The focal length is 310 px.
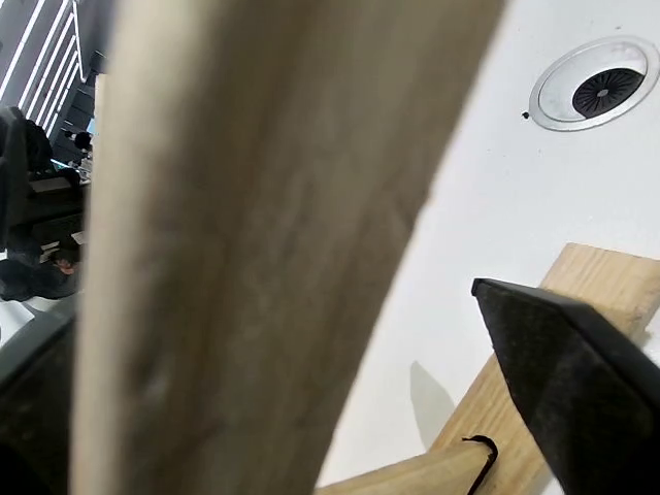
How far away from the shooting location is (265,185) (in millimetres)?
44

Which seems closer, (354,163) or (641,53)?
(354,163)

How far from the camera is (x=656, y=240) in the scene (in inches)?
6.45

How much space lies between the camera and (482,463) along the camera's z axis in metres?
0.165

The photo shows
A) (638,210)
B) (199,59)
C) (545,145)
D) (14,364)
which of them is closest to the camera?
(199,59)

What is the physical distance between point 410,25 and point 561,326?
64mm

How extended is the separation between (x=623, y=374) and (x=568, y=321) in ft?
0.044

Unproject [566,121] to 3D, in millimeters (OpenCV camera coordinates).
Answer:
(166, -100, 218)

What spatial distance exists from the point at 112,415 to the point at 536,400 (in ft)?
0.283

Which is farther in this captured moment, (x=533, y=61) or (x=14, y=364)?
(x=533, y=61)

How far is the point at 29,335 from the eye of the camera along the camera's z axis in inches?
2.44

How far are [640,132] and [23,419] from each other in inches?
11.68

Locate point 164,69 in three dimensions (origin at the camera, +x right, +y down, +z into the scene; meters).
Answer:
(-0.019, -0.023, 0.037)

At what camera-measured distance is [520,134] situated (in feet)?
0.776

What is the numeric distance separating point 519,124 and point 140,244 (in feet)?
0.926

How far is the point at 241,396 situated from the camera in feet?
0.161

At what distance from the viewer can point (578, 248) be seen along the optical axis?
18.1 centimetres

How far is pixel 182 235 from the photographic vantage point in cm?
4.2

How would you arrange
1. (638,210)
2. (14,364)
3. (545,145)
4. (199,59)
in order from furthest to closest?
(545,145), (638,210), (14,364), (199,59)

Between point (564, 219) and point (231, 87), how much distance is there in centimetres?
22.7

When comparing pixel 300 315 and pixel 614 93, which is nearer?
pixel 300 315

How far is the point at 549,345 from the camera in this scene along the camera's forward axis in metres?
0.070

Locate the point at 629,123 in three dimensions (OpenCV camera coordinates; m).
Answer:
(0.186, -0.088, 0.190)
